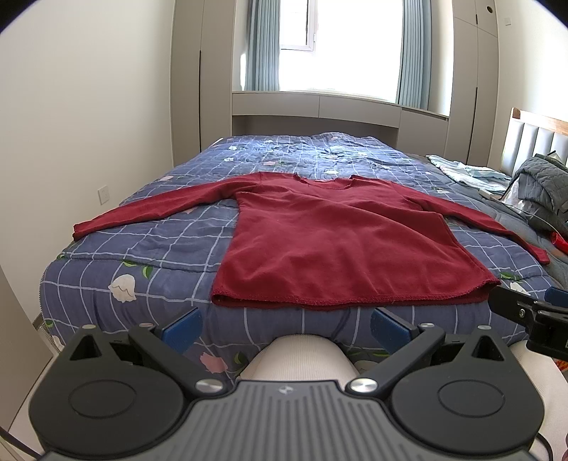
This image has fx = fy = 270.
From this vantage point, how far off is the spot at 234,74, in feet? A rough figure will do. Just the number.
6
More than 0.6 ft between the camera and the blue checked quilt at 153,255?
Yes.
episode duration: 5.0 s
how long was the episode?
The episode lasted 5.0 s.
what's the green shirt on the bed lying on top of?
The shirt is dark red, not green, and it's lying on a blue patterned bedcover.
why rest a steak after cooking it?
Resting lets the juices settle so less runs out when you cut it.
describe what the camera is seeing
A bedroom with a dark red long-sleeved garment laid flat on a blue patterned bed, with black gripper parts in the foreground.
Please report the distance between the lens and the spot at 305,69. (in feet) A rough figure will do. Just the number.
7
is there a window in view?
Yes, behind the bed.
